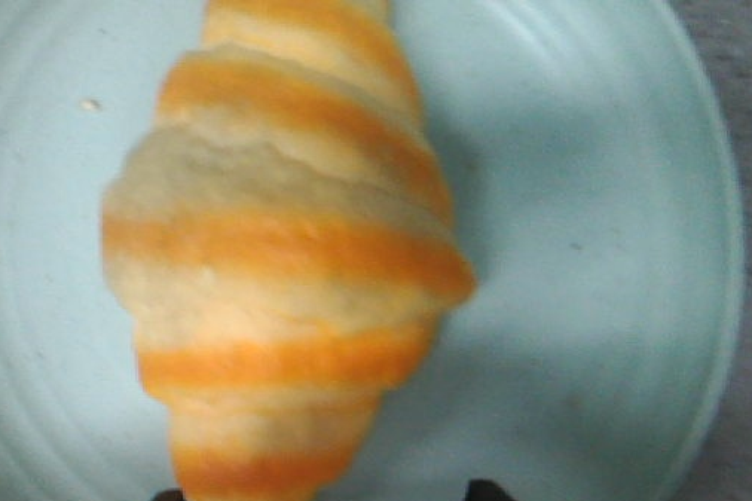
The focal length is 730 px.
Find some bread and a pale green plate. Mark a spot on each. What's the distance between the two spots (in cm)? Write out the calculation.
Bread: pixel (286, 284), depth ≈ 14.2 cm
Pale green plate: pixel (596, 298), depth ≈ 19.1 cm
Gap in the image plane ≈ 7.8 cm
Depth gap = 19.1 - 14.2 = 4.9 cm
Distance = sqrt(gap in the image plane^2 + depth gap^2) = sqrt(7.8^2 + 4.9^2) = 9.2 cm
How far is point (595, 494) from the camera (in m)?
0.179
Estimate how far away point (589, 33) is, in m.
0.185
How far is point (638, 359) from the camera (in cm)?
18.3
